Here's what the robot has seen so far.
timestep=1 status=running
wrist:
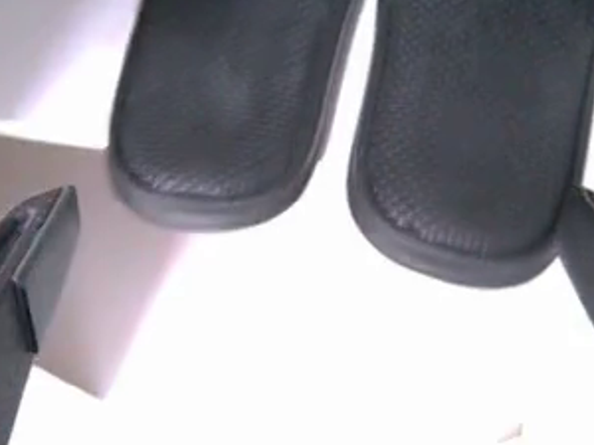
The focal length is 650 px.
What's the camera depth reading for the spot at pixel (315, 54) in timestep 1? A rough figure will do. Somewhere near 7 in.
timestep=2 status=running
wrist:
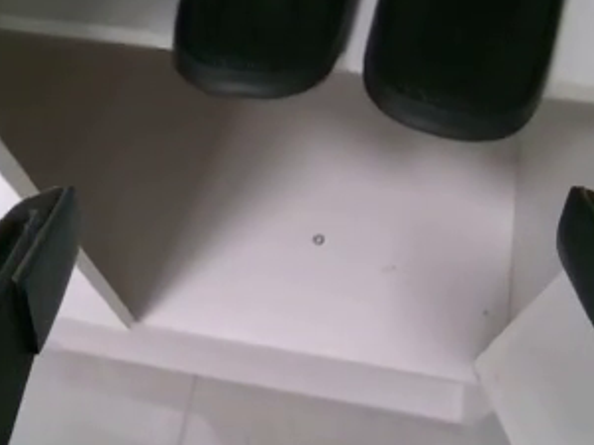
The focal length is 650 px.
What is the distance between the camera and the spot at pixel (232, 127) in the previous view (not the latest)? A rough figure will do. Looks like 7 in.
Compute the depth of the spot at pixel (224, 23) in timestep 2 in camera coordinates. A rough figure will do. Roughly 10 in from the viewpoint.
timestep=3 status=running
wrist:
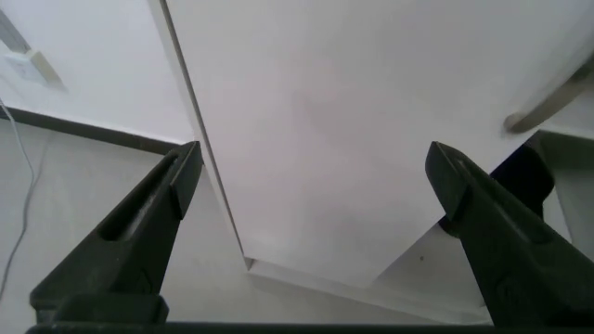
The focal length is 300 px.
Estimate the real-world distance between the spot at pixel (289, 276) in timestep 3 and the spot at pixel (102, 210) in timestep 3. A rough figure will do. Just about 19 in.
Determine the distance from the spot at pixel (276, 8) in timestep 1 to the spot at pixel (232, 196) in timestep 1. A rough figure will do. Roughly 2 in.
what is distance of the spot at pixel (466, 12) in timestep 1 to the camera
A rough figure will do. Roughly 7 in.
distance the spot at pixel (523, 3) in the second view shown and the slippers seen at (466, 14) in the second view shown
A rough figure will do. My estimate is 1 in.
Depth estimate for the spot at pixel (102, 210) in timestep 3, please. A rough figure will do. 28 in.
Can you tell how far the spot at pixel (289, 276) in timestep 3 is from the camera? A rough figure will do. 25 in from the camera.
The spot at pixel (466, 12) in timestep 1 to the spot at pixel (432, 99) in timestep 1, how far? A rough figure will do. About 1 in, straight-line.
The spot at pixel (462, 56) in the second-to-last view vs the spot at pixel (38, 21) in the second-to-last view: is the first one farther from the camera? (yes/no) No
